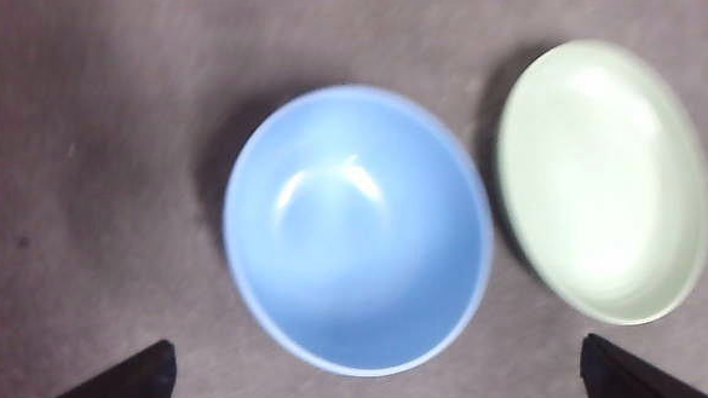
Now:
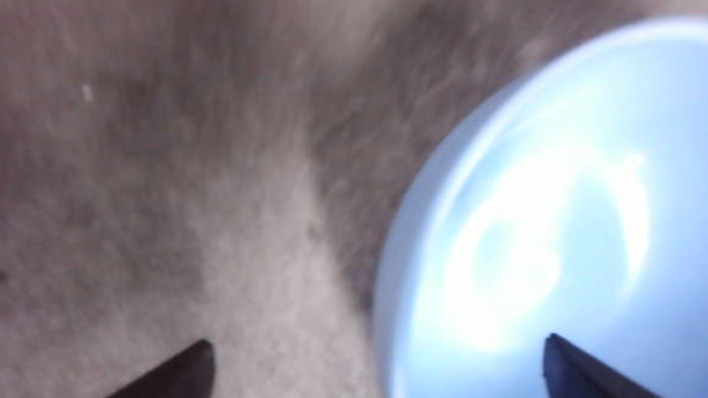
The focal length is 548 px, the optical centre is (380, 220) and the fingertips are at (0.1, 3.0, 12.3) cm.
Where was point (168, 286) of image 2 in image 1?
[117, 249]
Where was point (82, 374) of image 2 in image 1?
[68, 297]
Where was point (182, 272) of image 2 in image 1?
[125, 241]
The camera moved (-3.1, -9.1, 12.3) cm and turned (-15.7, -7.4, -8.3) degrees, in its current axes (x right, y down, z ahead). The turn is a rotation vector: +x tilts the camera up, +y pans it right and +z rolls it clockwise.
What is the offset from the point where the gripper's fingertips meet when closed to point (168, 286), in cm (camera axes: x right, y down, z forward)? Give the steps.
Same point in image 1: (117, 249)
Lens distortion: small
Without the rotation = (117, 249) rotated by (15.7, 7.4, 8.3) degrees = (202, 67)
Disparity in y = 67 − 286 = -219 px
Pixels from centre = 67 − 220 = -153 px
Depth = (focal length × move down − pixels from centre × move ahead) ÷ disparity = (548 × (-9.1) − (-153) × 12.3) ÷ (-219) = (-4986.8 − (-1881.9)) ÷ (-219) = -3104.9 ÷ (-219) = 14.2 cm
Right of the camera = (x − centre x) × depth ÷ focal length = (168 − 380) × 14.2 ÷ 548 = -5.5 cm
Down from the camera = (y − centre y) × depth ÷ focal length = (286 − 220) × 14.2 ÷ 548 = 1.7 cm
From the fingertips = (right, down, depth) − fingertips = (-5.5, 1.7, 14.2) − (0.1, 3.0, 12.3) = (-5.6, -1.3, 1.9) cm
Between the fingers? no
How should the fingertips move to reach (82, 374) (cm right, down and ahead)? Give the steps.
Same point in image 1: (68, 297)
Lens distortion: small
Without the rotation = (68, 297) rotated by (15.7, 7.4, 8.3) degrees = (157, 107)
Disparity in y = 107 − 374 = -267 px
Pixels from centre = 107 − 220 = -113 px
Depth = (focal length × move down − pixels from centre × move ahead) ÷ disparity = (548 × (-9.1) − (-113) × 12.3) ÷ (-267) = (-4986.8 − (-1389.9)) ÷ (-267) = -3596.9 ÷ (-267) = 13.5 cm
Right of the camera = (x − centre x) × depth ÷ focal length = (82 − 380) × 13.5 ÷ 548 = -7.3 cm
Down from the camera = (y − centre y) × depth ÷ focal length = (374 − 220) × 13.5 ÷ 548 = 3.8 cm
From the fingertips = (right, down, depth) − fingertips = (-7.3, 3.8, 13.5) − (0.1, 3.0, 12.3) = (-7.4, 0.8, 1.2) cm
Between the fingers? no
